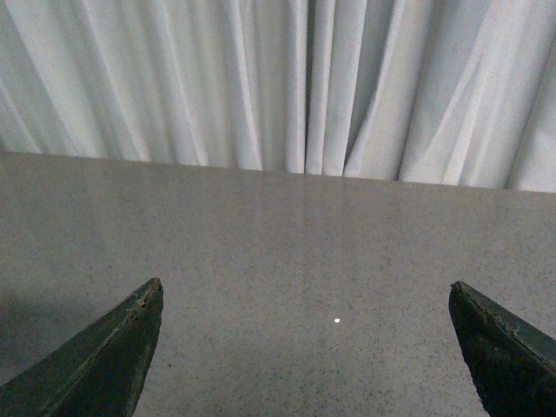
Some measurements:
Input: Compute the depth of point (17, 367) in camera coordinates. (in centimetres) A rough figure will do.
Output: Roughly 34 centimetres.
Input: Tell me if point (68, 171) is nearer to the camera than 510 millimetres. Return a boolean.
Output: False
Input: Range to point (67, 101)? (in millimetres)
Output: It's about 709 millimetres away.
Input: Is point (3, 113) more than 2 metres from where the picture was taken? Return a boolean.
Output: False
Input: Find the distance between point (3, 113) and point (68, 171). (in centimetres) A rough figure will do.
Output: approx 22 centimetres
